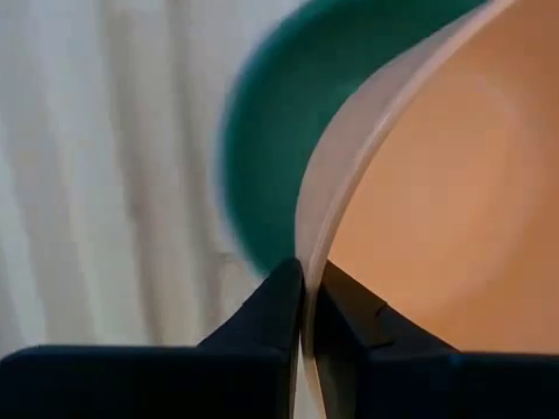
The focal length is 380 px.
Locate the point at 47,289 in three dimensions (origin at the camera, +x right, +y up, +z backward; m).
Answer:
(-0.186, -0.064, -0.291)

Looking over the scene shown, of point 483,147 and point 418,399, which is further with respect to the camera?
point 483,147

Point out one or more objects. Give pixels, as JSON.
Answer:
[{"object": "green bowl", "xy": [268, 151]}]

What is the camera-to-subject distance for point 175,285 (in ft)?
0.959

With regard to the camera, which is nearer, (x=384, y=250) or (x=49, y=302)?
(x=384, y=250)

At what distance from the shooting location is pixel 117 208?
277 millimetres

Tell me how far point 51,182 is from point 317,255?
0.261 m

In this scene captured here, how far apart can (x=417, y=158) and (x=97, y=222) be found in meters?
0.238

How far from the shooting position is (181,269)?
0.289 m

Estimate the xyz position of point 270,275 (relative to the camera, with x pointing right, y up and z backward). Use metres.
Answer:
(-0.002, -0.016, -0.090)

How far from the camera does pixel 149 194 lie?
0.903 ft

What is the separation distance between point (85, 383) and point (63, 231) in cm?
28.7

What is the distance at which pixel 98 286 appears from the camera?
0.291m

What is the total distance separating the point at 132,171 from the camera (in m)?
0.271

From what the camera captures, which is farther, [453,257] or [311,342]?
[453,257]

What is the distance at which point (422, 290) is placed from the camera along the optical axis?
147 millimetres

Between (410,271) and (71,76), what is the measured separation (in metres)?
0.251

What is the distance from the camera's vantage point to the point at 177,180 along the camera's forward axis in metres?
0.273
